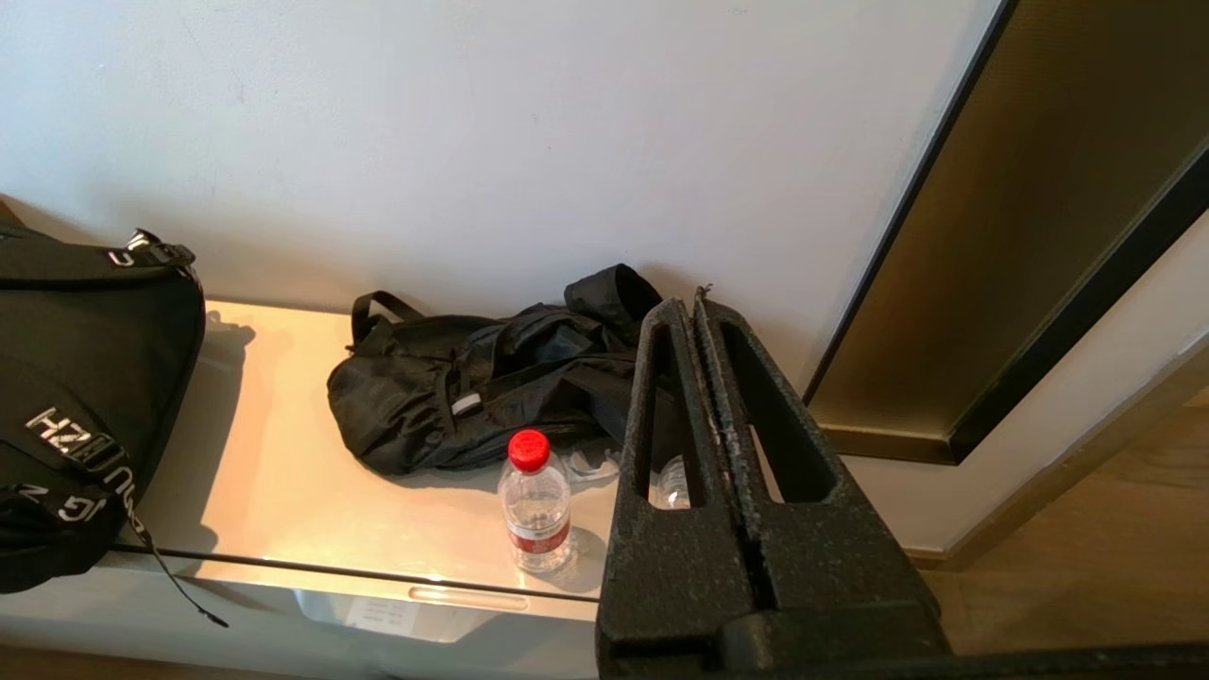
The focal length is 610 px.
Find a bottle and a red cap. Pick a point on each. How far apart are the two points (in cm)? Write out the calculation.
Bottle: pixel (535, 489), depth ~ 53.6 cm
Red cap: pixel (531, 445), depth ~ 51.3 cm
Difference in the image plane ~ 4.3 cm
Depth difference = 53.6 - 51.3 = 2.3 cm
Straight-line distance = sqrt(difference in the image plane**2 + depth difference**2) = sqrt(4.3**2 + 2.3**2) = 4.9 cm
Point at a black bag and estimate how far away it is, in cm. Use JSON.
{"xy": [102, 305], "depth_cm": 65.0}
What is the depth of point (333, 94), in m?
0.64
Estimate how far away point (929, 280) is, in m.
0.80
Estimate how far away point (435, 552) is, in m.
0.68
